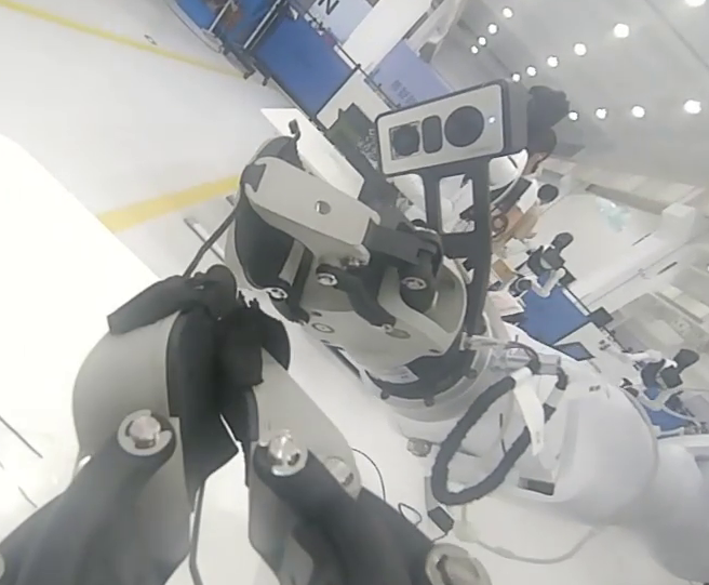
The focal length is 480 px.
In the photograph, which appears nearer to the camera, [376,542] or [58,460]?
[376,542]

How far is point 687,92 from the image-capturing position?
6524mm

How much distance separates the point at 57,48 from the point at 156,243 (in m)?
1.562

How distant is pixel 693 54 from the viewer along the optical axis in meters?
6.112

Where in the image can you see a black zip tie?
(219,243)

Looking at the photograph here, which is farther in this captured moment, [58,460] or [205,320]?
[58,460]

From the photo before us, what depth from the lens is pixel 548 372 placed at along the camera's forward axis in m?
0.261

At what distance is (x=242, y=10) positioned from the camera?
5542 mm

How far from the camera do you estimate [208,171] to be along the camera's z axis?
9.736ft

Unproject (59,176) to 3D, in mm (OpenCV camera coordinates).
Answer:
(-1182, -468, 1726)

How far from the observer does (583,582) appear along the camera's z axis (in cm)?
316.5

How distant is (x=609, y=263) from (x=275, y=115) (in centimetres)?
539.4

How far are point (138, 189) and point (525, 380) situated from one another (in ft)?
7.421

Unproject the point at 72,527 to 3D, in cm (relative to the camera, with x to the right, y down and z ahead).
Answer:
(-4.3, 3.6, 6.3)

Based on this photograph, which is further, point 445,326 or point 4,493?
point 4,493

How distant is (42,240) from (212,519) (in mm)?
371

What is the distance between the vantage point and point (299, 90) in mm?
6026

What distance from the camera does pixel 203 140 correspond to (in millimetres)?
3301
